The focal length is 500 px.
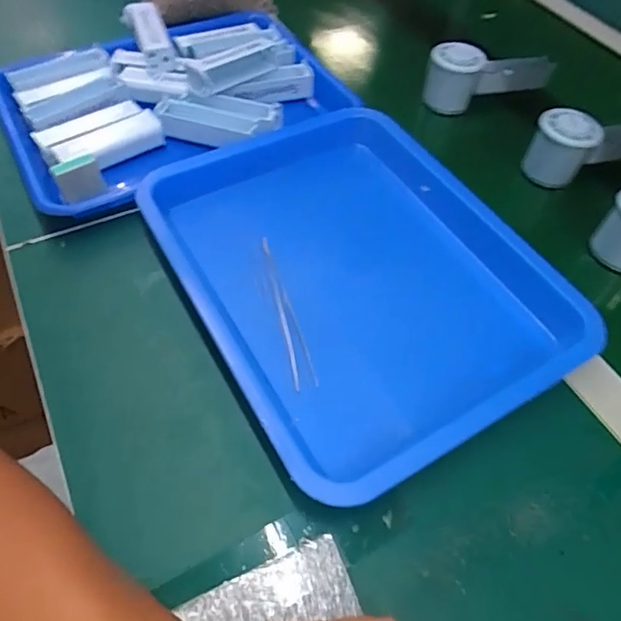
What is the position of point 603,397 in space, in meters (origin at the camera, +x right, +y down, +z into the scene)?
(0.215, 0.064, 0.366)

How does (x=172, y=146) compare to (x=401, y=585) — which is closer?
(x=401, y=585)

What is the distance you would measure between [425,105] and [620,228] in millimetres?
263

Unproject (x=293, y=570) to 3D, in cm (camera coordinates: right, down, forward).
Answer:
(-1.0, 15.5, 29.7)

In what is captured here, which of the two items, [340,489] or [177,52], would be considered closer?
[340,489]

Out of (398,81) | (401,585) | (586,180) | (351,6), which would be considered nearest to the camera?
(401,585)

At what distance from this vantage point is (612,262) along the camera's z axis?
1.512 feet

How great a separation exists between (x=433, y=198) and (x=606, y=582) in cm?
32.4

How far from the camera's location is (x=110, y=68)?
1.813 ft

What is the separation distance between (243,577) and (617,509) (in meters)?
0.242

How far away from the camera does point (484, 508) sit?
327mm

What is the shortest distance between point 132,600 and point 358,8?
140.0 centimetres

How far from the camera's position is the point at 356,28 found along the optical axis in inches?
52.30

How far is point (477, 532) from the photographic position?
0.318 m

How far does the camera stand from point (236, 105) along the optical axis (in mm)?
516

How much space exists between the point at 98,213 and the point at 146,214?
63mm

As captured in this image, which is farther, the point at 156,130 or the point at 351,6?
the point at 351,6

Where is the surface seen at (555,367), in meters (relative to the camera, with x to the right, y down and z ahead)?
(0.172, 0.040, 0.350)

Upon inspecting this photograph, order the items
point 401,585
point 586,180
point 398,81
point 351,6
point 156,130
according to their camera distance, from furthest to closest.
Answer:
point 398,81 → point 351,6 → point 586,180 → point 156,130 → point 401,585

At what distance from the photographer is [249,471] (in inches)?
13.26

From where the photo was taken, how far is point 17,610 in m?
0.253

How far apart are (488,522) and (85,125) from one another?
0.489m

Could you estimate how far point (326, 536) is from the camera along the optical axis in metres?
0.308
